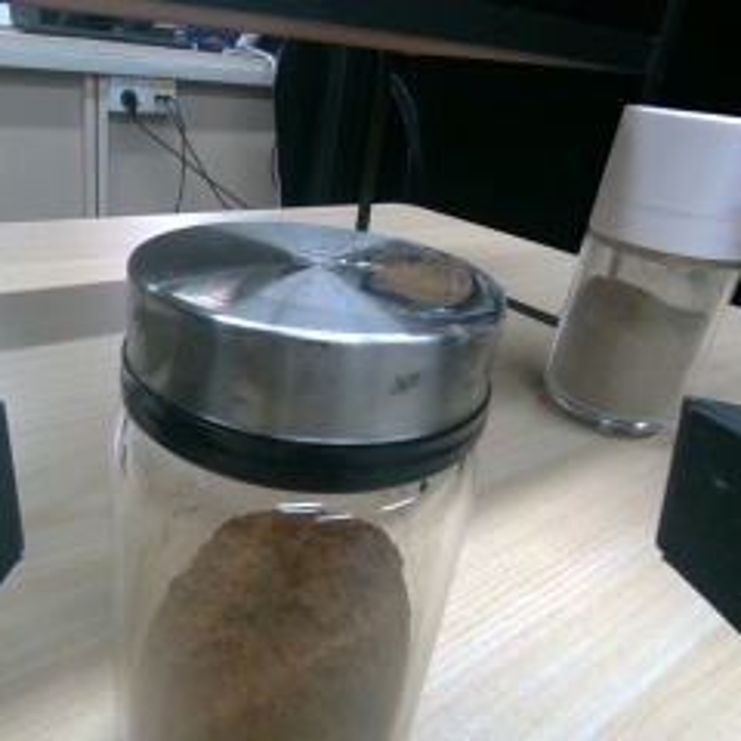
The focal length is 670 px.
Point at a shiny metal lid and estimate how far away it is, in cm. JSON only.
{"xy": [313, 331], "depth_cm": 9.9}
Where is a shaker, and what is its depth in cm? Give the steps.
Pixel: (708, 177)
Opposite edges: (626, 435), (731, 118)
Apparent size = √((731 − 626)² + (435 − 118)²) = 334 px
Real size ≈ 16.5 cm
Distance = focal length × real size ÷ apparent size = 670 × 16.5 ÷ 334 = 33.1 cm
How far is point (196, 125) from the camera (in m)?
1.84
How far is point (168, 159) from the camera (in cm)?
182.0
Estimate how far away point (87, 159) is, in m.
1.70
